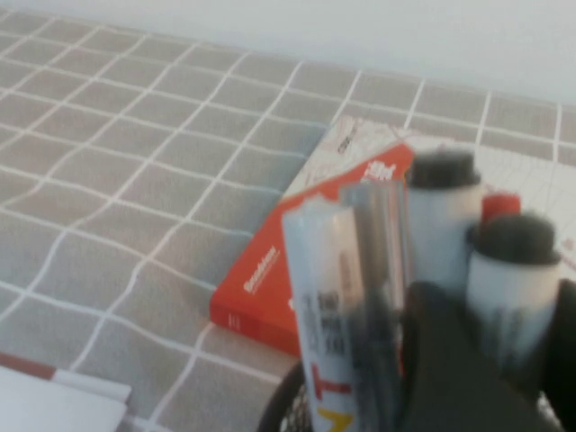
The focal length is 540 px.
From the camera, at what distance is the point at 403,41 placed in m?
0.416

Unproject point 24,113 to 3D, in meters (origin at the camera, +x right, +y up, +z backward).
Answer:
(-0.183, 0.078, -0.393)

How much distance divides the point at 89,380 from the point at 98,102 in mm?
236

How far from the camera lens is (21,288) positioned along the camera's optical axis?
27.3 cm

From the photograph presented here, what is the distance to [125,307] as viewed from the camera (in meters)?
0.264

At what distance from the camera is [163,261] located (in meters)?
0.286

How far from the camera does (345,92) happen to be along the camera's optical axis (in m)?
0.416

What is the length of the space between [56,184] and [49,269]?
0.239ft

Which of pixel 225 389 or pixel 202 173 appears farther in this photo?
pixel 202 173

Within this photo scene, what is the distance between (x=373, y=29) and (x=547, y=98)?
139 millimetres

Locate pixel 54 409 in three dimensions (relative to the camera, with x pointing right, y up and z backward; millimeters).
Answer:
(-94, -77, -227)

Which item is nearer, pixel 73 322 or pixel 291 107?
pixel 73 322

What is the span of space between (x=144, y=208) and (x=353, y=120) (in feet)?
0.479

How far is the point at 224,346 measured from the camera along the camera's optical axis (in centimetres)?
24.7

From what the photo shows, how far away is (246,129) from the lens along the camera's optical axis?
0.378 metres

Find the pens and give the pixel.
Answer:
[328,298]

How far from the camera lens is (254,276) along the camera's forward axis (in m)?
0.257

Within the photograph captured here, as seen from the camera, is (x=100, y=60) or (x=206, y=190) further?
(x=100, y=60)
